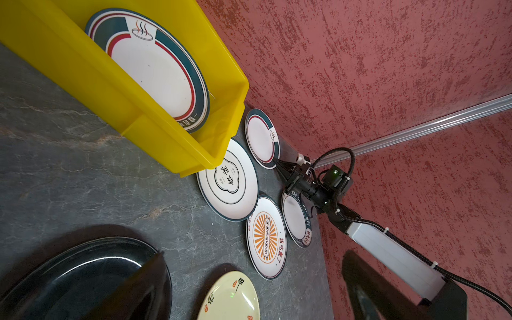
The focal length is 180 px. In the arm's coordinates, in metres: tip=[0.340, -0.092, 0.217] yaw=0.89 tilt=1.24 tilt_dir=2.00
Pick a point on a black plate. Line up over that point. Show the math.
Black plate: at (72, 282)
Going straight down, the gripper lands at: (106, 270)
Gap right in the image: about -0.025 m
Gap up in the image: about -0.010 m
Image right, in the arm's axes = (cos(yaw), sin(yaw)) = (cos(0.89), sin(0.89)) = (0.629, 0.777)
Image up, in the arm's axes = (-sin(yaw), cos(yaw)) = (-0.777, 0.629)
Move = gap right * image right + gap up * image up = -0.025 * (0.629, 0.777) + (-0.010) * (-0.777, 0.629) = (-0.008, -0.026) m
Target = tip + move = (0.340, -0.092) + (-0.008, -0.026) = (0.332, -0.118) m
Distance to move = sqrt((-0.008)^2 + (-0.026)^2) = 0.027 m
Already lined up (within 0.02 m)? 0.027 >= 0.02, so no
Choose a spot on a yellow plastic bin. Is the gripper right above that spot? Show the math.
Yellow plastic bin: at (41, 26)
Going straight down, the gripper lands at: (106, 270)
Gap right in the image: about -0.135 m
Gap up in the image: about 0.173 m
Image right, in the arm's axes = (cos(yaw), sin(yaw)) = (cos(0.89), sin(0.89)) = (0.629, 0.777)
Image up, in the arm's axes = (-sin(yaw), cos(yaw)) = (-0.777, 0.629)
Move = gap right * image right + gap up * image up = -0.135 * (0.629, 0.777) + 0.173 * (-0.777, 0.629) = (-0.219, 0.004) m
Target = tip + move = (0.340, -0.092) + (-0.219, 0.004) = (0.121, -0.088) m
Distance to move = sqrt((-0.219)^2 + 0.004^2) = 0.219 m
Lined up (within 0.02 m)? 0.219 >= 0.02, so no
